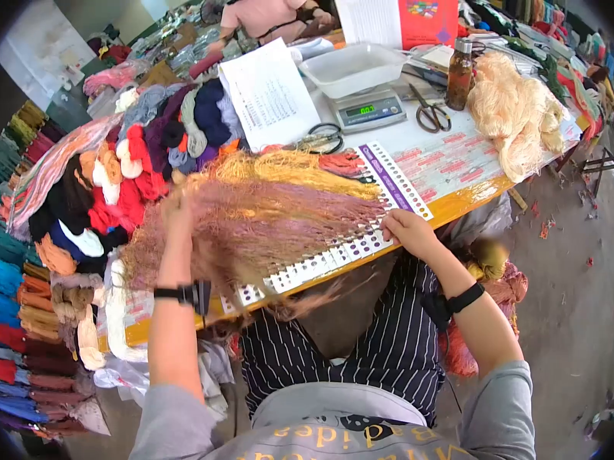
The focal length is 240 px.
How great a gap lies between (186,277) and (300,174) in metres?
0.334

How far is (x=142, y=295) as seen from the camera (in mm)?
568

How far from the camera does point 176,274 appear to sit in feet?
1.071

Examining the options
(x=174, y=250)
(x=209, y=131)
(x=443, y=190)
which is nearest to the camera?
(x=174, y=250)

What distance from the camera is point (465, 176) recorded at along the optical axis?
453 mm

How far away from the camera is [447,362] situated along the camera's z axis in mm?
730

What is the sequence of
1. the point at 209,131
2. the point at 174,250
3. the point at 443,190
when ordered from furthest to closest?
the point at 209,131 > the point at 443,190 > the point at 174,250

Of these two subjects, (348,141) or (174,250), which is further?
(348,141)

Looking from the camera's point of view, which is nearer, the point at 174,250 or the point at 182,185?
the point at 174,250

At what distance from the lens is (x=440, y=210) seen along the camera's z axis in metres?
0.437

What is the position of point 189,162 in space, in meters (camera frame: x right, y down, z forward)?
(-0.296, -0.171, 0.530)

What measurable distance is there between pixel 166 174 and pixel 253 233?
0.972ft

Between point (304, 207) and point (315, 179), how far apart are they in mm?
74

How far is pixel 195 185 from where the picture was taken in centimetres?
55.5

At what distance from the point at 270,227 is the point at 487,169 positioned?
543 mm

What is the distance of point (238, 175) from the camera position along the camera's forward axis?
1.861ft

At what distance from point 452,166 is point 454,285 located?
311 millimetres

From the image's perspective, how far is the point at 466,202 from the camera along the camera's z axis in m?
0.429

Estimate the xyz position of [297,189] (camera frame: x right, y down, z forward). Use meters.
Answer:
(-0.020, -0.090, 0.517)

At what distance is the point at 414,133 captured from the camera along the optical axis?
540 mm

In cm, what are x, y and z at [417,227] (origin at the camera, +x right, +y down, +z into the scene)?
(18.2, -0.4, 35.9)

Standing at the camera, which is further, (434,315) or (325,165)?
(325,165)

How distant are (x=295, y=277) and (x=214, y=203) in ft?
0.889
